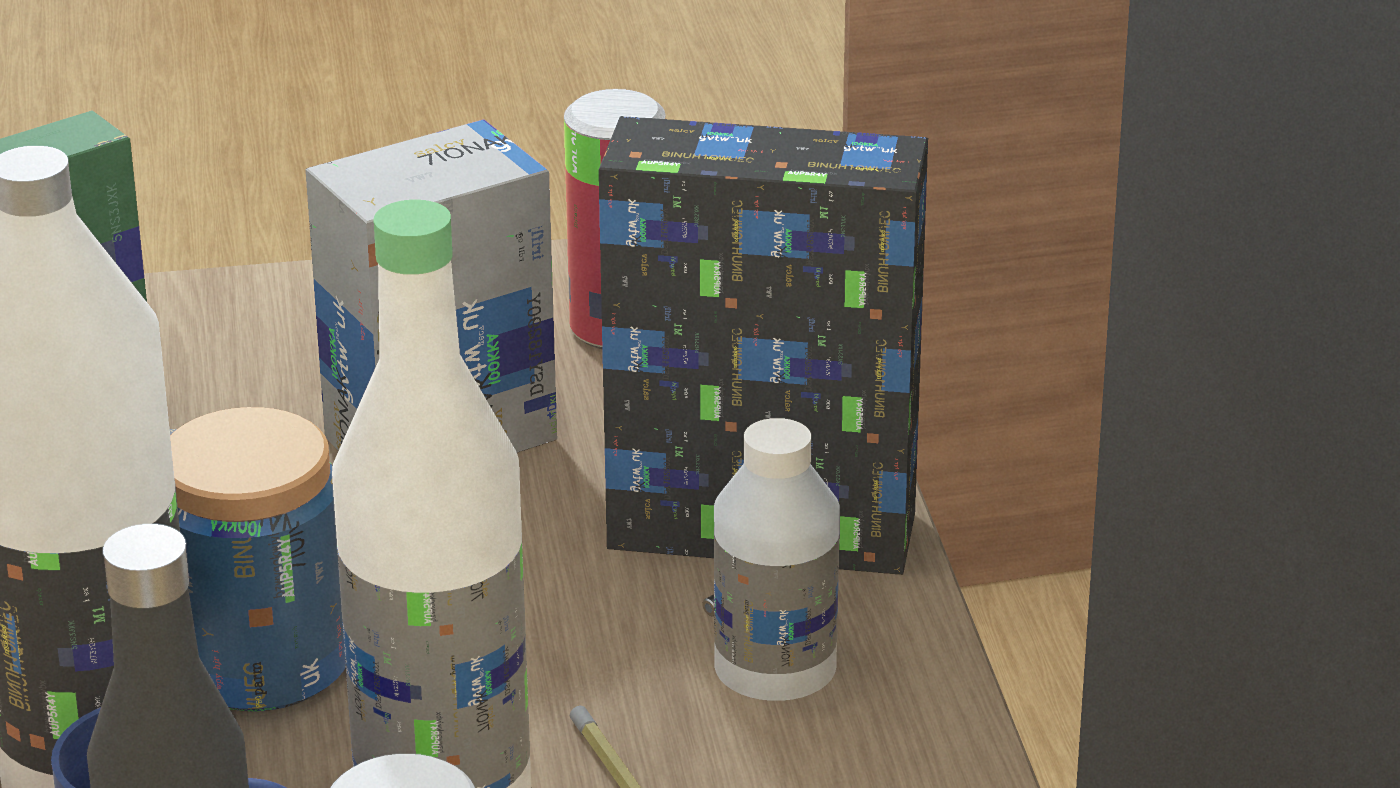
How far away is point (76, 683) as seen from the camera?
142.0cm

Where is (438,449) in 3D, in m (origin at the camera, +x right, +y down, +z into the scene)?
(-0.104, 0.022, 1.348)

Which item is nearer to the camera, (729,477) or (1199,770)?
(729,477)

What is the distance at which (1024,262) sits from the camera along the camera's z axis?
3.052m

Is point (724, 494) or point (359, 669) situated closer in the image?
point (359, 669)

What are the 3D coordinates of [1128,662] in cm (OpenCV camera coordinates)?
(25.9, 16.2, 205.7)

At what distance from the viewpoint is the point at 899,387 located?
1588mm

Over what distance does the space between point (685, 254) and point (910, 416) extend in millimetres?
135

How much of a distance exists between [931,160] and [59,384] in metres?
1.702

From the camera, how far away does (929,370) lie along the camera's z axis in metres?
3.087

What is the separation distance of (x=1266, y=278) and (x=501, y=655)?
0.512 metres

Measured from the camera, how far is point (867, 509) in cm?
162.6

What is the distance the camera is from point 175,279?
189.4 centimetres

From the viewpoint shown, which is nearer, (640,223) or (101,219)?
(640,223)

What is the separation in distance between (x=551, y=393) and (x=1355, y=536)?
0.410 metres

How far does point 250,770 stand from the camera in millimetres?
1514

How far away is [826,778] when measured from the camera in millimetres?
1508
